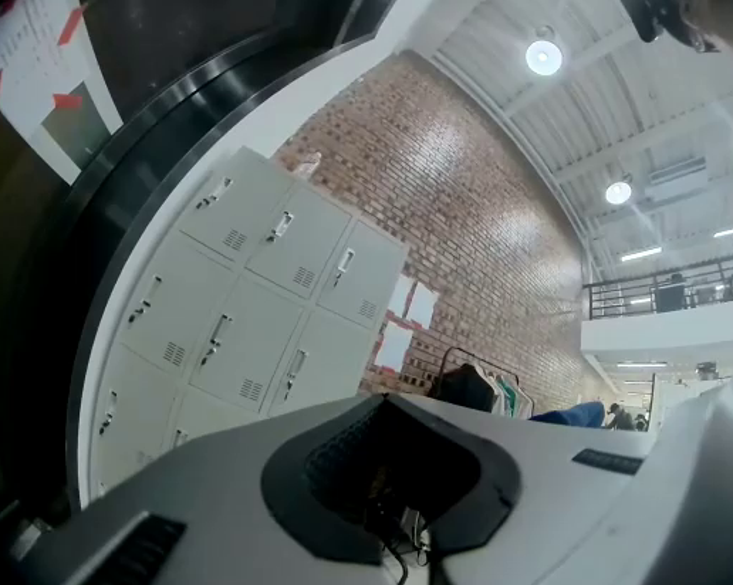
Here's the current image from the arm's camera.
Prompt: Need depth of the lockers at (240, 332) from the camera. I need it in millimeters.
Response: 685 millimeters

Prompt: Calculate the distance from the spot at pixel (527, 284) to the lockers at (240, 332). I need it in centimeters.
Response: 280.5 centimeters

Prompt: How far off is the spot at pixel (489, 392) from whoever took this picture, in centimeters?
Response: 111.6 centimeters

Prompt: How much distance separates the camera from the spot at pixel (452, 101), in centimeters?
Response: 221.7 centimeters

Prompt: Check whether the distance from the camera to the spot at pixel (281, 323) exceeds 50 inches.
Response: no

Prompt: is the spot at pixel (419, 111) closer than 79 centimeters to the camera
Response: no

